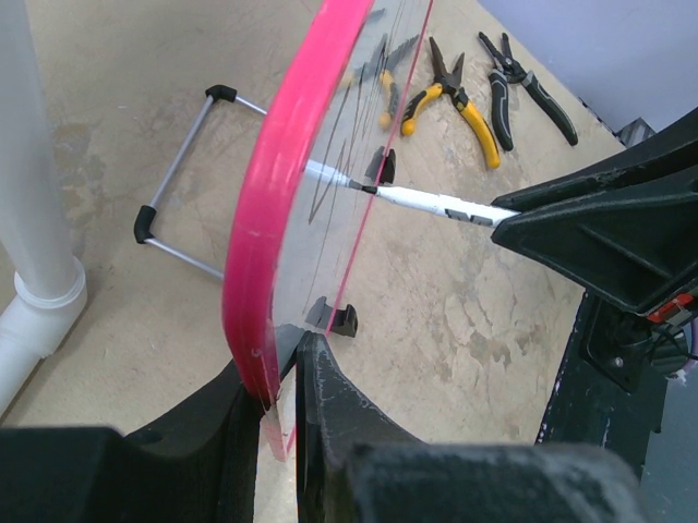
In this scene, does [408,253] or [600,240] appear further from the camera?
[408,253]

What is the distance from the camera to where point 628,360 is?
1.593 feet

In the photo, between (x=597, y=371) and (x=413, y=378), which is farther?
(x=597, y=371)

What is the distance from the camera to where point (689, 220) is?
21.0cm

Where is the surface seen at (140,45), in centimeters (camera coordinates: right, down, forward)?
(-16.7, -17.3, 36.1)

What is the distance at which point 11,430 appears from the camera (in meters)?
0.033

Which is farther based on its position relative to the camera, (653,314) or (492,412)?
(492,412)

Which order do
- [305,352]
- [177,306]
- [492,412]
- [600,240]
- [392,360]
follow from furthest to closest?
1. [492,412]
2. [392,360]
3. [177,306]
4. [600,240]
5. [305,352]

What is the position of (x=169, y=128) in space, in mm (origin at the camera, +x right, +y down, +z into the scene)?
(-138, -102, 348)

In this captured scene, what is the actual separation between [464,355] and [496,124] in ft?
0.879

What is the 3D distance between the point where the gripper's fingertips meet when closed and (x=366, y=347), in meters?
0.224

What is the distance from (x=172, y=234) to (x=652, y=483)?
18.84 inches

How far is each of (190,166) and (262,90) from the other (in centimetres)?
10.4

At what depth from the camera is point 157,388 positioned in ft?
0.931

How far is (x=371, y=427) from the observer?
0.078 m

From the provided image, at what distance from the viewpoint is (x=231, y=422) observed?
0.255 feet

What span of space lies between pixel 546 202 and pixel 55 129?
31.4cm

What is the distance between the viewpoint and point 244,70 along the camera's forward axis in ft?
1.310

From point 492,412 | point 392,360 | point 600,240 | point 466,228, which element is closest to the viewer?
point 600,240

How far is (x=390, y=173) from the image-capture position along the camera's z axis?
0.426 meters

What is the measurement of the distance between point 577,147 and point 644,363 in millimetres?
264

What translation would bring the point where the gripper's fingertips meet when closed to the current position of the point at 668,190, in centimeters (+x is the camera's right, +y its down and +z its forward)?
(15.3, -5.5, 5.9)

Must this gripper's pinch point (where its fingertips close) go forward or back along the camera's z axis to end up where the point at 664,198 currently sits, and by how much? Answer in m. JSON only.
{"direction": "forward", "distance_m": 0.056}

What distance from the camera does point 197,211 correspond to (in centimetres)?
33.7

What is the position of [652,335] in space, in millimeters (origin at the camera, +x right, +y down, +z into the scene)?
(310, 76, 500)

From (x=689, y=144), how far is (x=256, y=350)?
0.227 metres

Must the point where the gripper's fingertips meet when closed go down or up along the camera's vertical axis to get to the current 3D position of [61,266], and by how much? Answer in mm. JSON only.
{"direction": "up", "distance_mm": 23}
